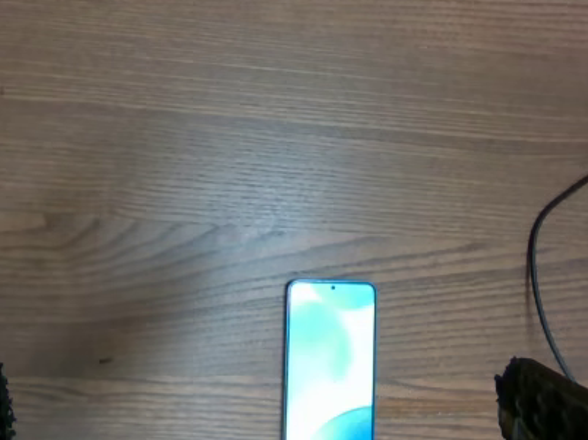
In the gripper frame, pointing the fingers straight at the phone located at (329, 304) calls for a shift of 0.071 metres to the right and 0.159 metres down.
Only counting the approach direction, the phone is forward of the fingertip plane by 0.243 metres.
